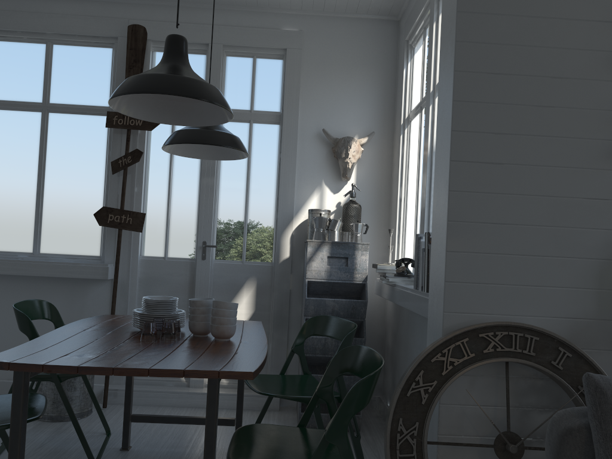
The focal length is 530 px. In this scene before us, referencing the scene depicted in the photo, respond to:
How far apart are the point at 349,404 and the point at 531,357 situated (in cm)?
104

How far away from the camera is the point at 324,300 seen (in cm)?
419

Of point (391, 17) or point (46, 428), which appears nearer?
point (46, 428)

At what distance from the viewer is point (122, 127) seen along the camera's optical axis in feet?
15.5

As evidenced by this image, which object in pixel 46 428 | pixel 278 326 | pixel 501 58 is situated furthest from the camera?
pixel 278 326

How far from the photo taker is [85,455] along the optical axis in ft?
11.5

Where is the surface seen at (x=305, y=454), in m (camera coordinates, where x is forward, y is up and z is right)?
(2.24, -0.91, 0.00)

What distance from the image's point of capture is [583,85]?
263cm

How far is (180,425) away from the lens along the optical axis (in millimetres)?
4197

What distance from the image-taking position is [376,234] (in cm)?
494

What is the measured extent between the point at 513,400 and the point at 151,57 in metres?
4.21

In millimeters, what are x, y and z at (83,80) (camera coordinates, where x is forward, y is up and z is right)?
(4933, 1478, -2072)

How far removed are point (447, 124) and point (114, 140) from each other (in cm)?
332

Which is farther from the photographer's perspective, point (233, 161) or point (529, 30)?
point (233, 161)

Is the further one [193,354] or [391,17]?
[391,17]

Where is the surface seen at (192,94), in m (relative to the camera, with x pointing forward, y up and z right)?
(2.57, 0.70, -0.55)

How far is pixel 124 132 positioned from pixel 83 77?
665mm

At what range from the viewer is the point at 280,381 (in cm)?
346

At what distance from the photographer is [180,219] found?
4.94 m

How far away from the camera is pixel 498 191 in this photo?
2600mm

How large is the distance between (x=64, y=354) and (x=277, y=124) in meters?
3.20

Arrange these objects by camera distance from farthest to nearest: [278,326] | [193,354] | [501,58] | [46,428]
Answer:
[278,326] > [46,428] > [501,58] > [193,354]

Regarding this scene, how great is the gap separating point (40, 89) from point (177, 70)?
2920 mm
